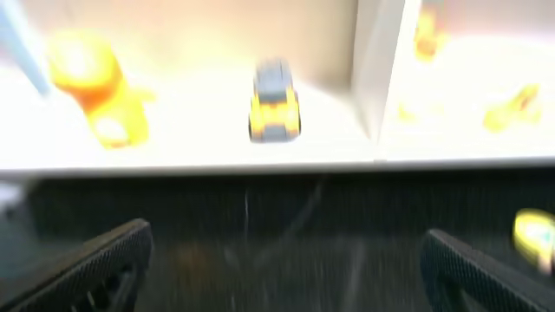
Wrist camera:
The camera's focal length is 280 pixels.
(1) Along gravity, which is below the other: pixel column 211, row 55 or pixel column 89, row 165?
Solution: pixel column 89, row 165
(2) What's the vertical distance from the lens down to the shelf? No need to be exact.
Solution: 207 mm
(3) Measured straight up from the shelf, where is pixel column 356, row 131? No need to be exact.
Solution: 0 mm
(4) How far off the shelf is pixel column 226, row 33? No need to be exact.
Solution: 93 mm
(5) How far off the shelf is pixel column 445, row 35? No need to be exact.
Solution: 88 mm
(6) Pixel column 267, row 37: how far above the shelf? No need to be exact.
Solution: 83 mm
